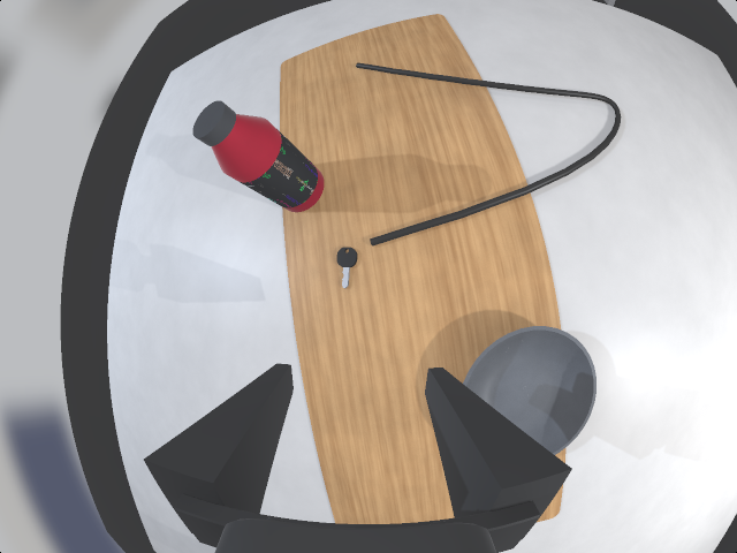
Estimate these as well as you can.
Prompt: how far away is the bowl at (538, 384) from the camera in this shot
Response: roughly 195 mm

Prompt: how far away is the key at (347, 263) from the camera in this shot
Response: roughly 252 mm

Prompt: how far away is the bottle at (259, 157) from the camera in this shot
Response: roughly 180 mm

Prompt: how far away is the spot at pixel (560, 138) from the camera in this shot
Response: roughly 212 mm

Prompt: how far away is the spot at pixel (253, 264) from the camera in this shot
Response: roughly 287 mm

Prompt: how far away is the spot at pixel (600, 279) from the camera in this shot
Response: roughly 192 mm

